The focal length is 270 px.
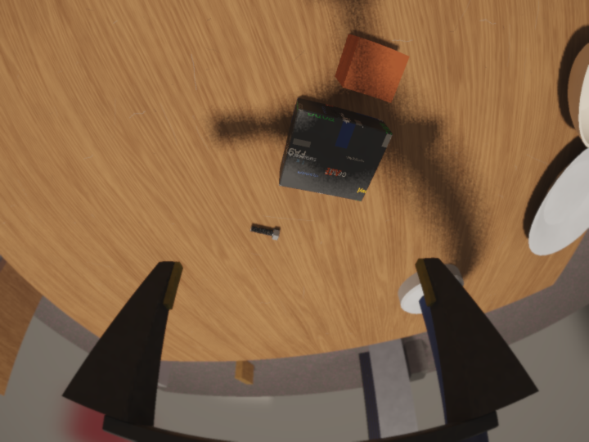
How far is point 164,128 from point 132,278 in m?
0.23

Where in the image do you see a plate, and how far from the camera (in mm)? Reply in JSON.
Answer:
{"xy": [563, 209], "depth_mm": 230}

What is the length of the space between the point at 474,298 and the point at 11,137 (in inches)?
25.80

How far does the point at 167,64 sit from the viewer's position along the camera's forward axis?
5.75 inches

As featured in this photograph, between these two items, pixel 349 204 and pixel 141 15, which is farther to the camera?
pixel 349 204

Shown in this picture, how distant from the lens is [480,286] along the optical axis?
1.113 feet

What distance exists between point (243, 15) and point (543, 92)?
0.25m

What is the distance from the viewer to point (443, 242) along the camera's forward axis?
0.27 metres

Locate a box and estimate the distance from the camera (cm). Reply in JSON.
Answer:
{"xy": [332, 151], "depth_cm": 16.9}

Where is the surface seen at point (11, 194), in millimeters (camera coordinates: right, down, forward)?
(-356, -33, 206)

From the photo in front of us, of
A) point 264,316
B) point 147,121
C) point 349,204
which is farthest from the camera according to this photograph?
point 264,316

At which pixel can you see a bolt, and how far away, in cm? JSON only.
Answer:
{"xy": [267, 232], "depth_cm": 24.3}

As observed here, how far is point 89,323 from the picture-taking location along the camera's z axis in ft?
1.43

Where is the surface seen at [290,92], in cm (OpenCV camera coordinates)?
(-0.3, -8.5, 16.6)

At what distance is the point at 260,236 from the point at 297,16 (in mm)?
189

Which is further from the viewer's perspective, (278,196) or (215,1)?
(278,196)

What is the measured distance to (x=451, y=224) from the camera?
9.83 inches

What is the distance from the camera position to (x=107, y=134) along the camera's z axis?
6.94 inches

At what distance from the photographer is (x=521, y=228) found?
257 millimetres

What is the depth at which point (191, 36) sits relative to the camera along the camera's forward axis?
135 millimetres

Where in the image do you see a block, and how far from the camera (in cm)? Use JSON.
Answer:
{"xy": [370, 68], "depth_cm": 12.7}
